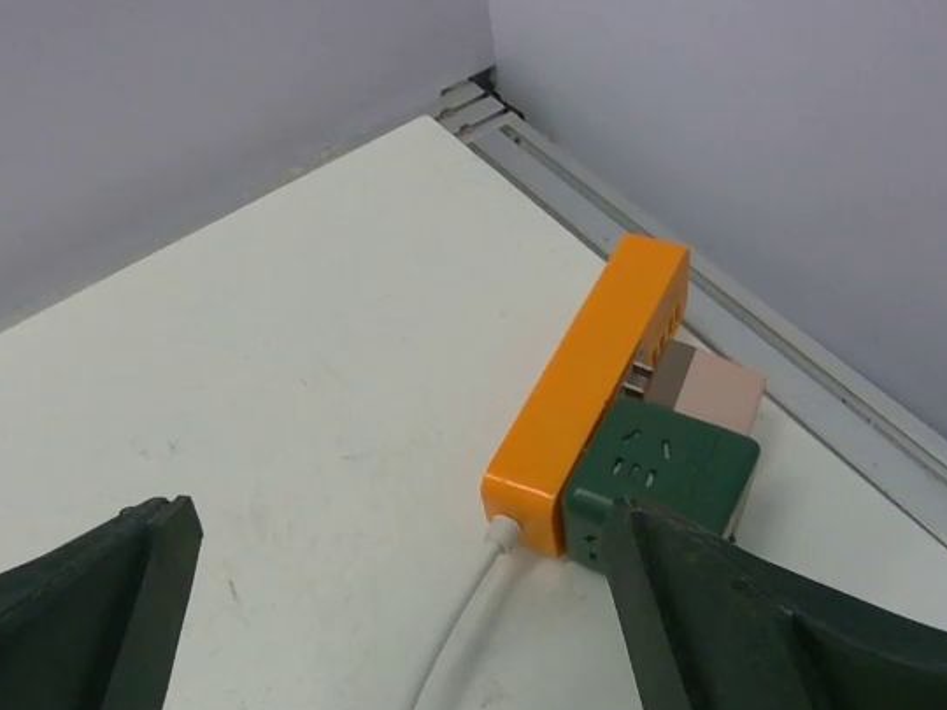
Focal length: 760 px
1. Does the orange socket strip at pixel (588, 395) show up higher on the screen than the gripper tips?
Yes
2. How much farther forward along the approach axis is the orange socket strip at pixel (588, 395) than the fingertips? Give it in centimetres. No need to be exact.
About 13 cm
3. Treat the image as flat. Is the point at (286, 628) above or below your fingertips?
Below
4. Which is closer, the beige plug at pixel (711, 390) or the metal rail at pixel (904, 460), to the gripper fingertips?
The beige plug
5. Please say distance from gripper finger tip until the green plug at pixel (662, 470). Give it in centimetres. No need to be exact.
About 16 cm
